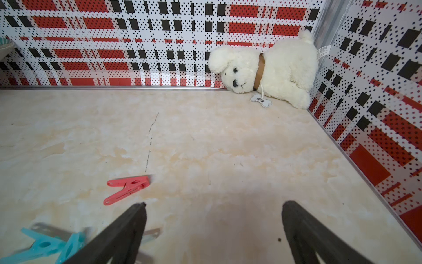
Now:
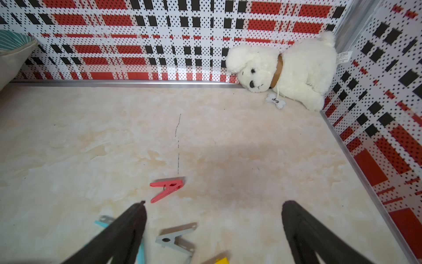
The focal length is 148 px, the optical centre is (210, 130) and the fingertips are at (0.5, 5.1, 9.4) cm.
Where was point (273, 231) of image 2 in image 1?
[258, 235]
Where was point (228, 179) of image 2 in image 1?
[205, 176]
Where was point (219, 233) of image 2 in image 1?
[187, 241]
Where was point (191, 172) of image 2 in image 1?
[161, 170]
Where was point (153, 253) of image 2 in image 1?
out of view
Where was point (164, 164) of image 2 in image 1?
[131, 162]
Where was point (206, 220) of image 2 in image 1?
[172, 225]
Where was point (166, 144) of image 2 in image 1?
[137, 141]
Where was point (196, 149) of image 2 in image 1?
[170, 145]
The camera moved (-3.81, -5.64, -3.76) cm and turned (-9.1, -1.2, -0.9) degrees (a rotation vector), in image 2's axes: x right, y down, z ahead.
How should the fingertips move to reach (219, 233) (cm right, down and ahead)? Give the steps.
Same point in image 1: (187, 241)
Lens distortion: small
With the camera's turn undone = (187, 241) rotated by (9.1, 1.2, 0.9) degrees = (191, 207)
Shift in x = 191 - 219 = -28 px
Pixels from centre = 191 - 210 = -19 px
Depth = (focal length * move right - pixels from centre * move ahead) / shift = (148 * (-3.81) - (-19) * (-3.76)) / (-28) = (-563.88 - 71.44) / (-28) = -635.32 / (-28) = 22.7 cm
Right of the camera ≈ 1.2 cm
Down from the camera ≈ 14.8 cm
From the fingertips = (right, down, depth) - fingertips = (1.2, 14.8, 22.7) - (0.5, 5.1, 9.4) = (0.7, 9.7, 13.3) cm
Would the fingertips close on that exact spot? no
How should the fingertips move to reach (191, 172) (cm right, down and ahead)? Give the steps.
Same point in image 1: (161, 170)
Lens distortion: small
With the camera's turn undone = (161, 170) rotated by (9.1, 1.2, 0.9) degrees = (165, 145)
Shift in y = 145 - 172 = -27 px
Pixels from centre = 145 - 130 = 15 px
Depth = (focal length * move down - pixels from centre * move ahead) / shift = (148 * (-5.64) - 15 * (-3.76)) / (-27) = (-834.72 - (-56.4)) / (-27) = -778.32 / (-27) = 28.8 cm
Right of the camera ≈ -3.8 cm
Down from the camera ≈ 7.6 cm
From the fingertips = (right, down, depth) - fingertips = (-3.8, 7.6, 28.8) - (0.5, 5.1, 9.4) = (-4.3, 2.5, 19.4) cm
Would the fingertips close on that exact spot? no
